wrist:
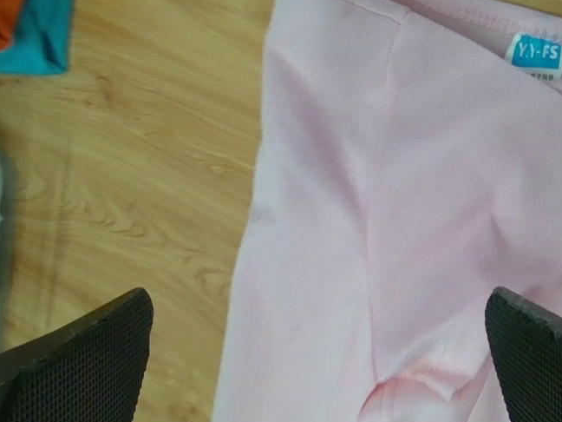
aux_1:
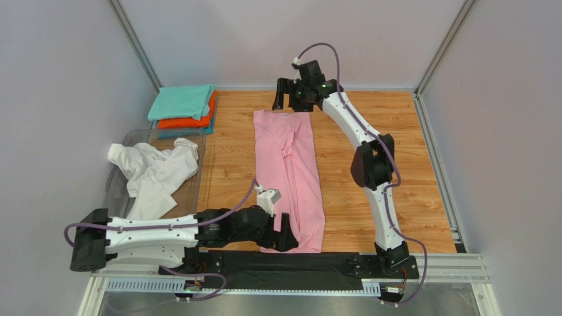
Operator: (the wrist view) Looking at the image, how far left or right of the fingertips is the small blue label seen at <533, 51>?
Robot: Right by 3.7 in
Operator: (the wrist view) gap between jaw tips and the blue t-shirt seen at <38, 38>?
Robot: 13.0 in
